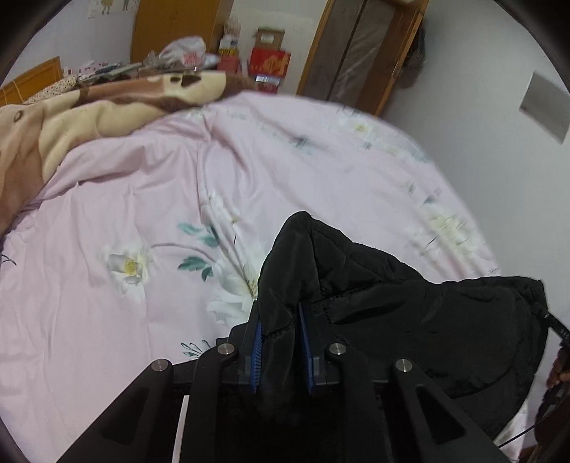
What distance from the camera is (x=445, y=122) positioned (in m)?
1.126

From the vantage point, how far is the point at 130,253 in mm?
255

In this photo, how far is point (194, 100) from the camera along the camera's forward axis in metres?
0.533

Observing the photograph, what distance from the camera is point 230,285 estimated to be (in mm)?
271

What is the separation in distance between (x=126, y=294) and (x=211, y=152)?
1.047 ft

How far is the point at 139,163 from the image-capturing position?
33.9cm

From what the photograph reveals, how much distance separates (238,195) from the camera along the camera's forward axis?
35.8 cm

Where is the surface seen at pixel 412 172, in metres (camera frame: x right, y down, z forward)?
(0.418, -0.245, 0.588)

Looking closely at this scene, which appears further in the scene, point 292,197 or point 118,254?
point 292,197

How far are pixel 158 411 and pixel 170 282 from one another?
224mm

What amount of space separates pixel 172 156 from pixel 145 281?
257 mm

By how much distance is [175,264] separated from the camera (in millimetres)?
252

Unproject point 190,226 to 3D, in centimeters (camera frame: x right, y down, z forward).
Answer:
(-13.1, -3.1, 29.4)

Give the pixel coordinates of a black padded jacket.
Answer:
[410,317]

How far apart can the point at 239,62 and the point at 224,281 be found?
223.1cm

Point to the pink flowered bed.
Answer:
(143, 199)

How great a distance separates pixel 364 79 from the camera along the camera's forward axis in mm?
1989

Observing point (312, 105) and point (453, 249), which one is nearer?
point (453, 249)

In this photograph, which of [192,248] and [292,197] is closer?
[192,248]
